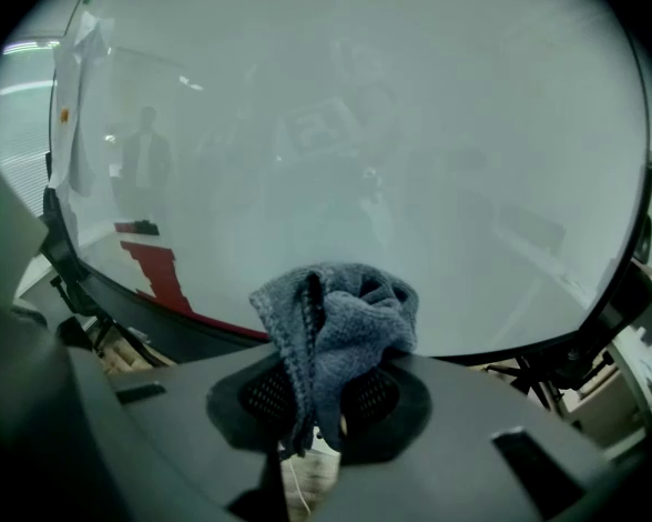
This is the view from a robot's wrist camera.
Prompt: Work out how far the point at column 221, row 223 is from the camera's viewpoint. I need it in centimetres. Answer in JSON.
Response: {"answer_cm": 9.9}

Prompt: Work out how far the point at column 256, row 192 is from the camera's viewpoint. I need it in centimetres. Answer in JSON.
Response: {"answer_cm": 9.0}

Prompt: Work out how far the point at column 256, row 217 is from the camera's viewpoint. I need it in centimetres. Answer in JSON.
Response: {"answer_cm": 9.4}

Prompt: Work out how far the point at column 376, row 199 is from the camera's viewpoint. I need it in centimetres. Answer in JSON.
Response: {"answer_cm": 8.2}

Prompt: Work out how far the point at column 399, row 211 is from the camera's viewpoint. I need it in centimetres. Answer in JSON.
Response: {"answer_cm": 8.3}

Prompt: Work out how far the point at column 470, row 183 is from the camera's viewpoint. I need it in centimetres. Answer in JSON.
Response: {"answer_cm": 7.1}

